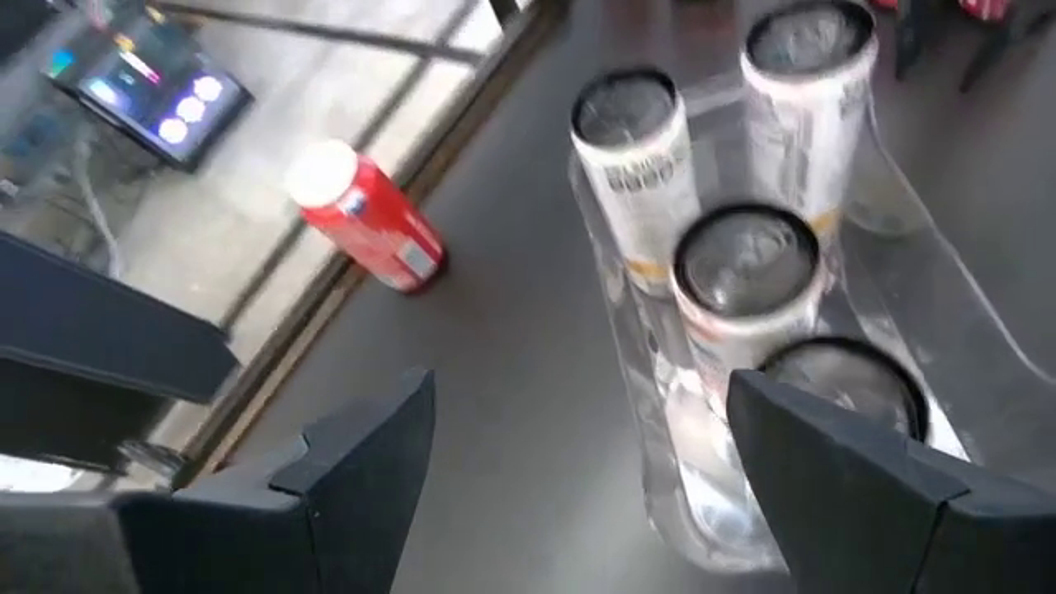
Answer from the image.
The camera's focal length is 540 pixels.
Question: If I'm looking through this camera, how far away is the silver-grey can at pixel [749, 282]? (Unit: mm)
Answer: 204 mm

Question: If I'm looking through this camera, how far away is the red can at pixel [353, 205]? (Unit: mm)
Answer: 376 mm

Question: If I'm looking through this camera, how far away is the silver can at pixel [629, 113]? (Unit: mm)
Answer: 263 mm

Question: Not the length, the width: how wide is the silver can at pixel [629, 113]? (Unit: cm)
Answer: 5.2 cm

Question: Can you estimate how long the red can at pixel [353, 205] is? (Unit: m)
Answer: 0.137 m

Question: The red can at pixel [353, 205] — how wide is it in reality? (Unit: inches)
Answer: 2.4 in

